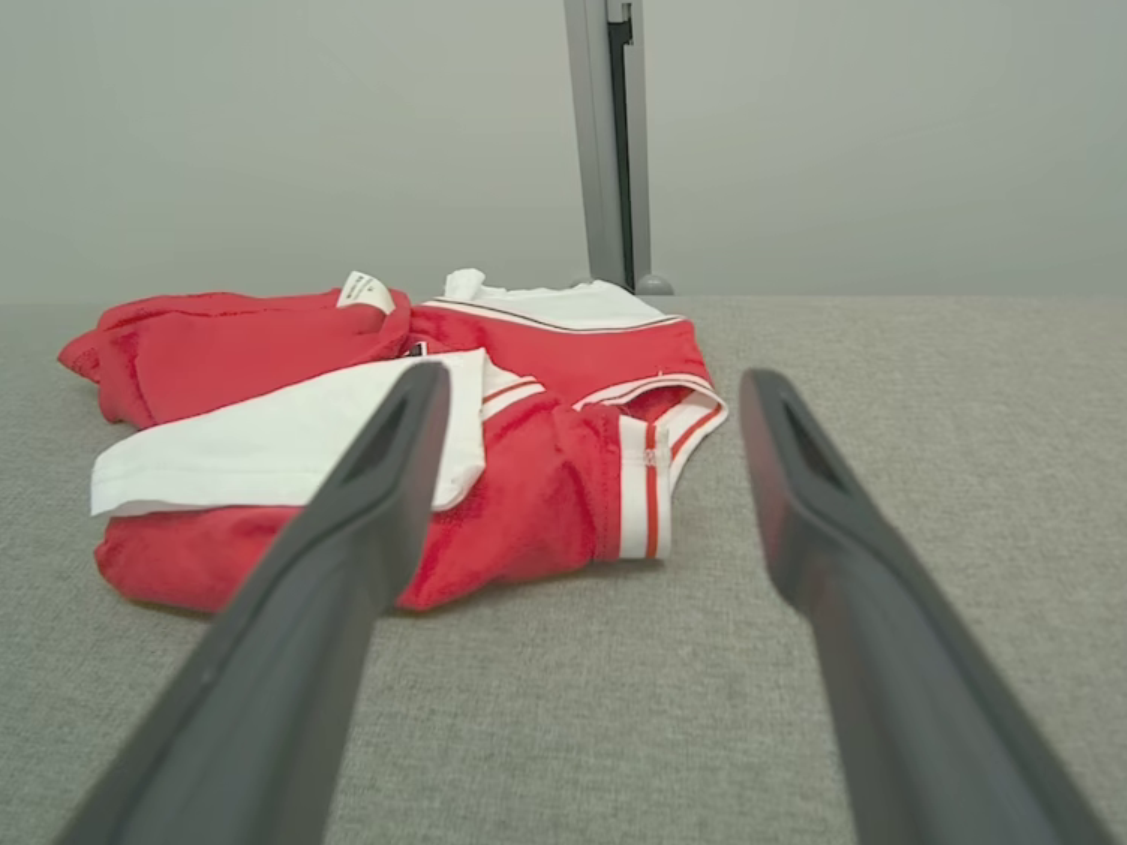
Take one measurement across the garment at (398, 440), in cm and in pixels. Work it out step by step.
True size ≈ 23.5 cm
Endpoints: (93, 478), (717, 401)
Size in the image = √((717 - 93)² + (478 - 401)²) = 629 px
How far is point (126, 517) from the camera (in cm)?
24.3
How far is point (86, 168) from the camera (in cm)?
78.2
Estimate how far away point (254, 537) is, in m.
0.230
